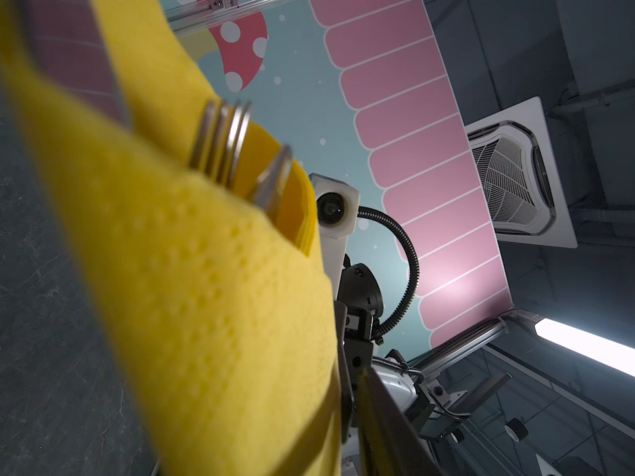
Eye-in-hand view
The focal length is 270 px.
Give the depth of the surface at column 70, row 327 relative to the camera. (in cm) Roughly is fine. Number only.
36

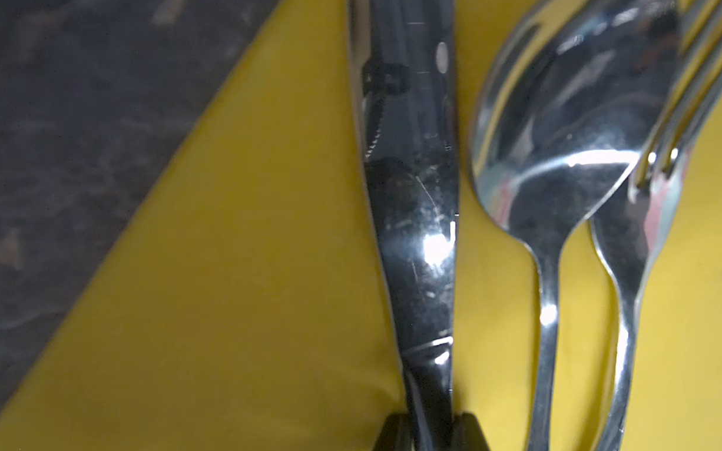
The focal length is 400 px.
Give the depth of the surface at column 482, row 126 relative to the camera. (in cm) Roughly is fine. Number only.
6

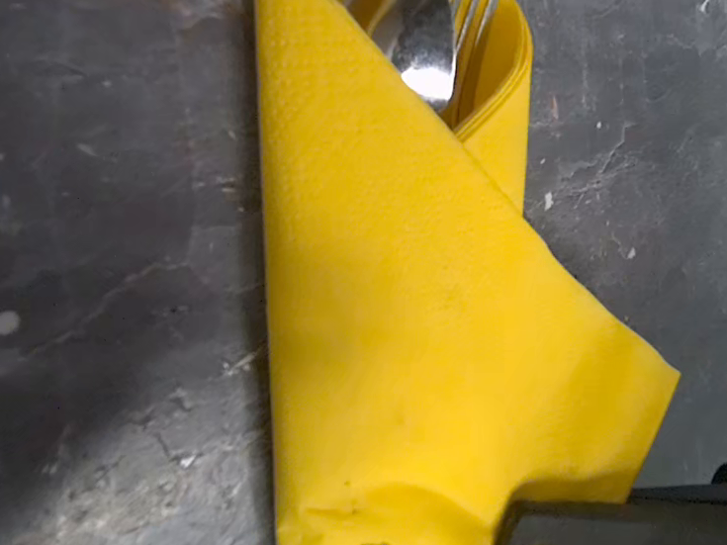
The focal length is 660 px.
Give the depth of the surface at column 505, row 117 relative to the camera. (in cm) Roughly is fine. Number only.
15

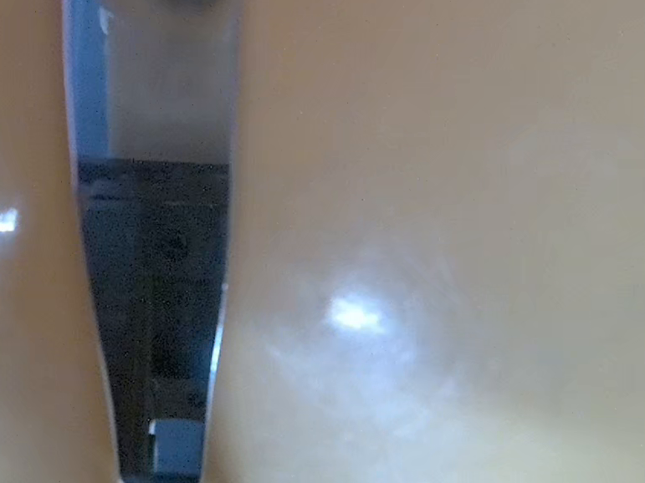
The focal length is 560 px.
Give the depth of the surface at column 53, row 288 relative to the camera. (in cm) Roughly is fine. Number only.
6

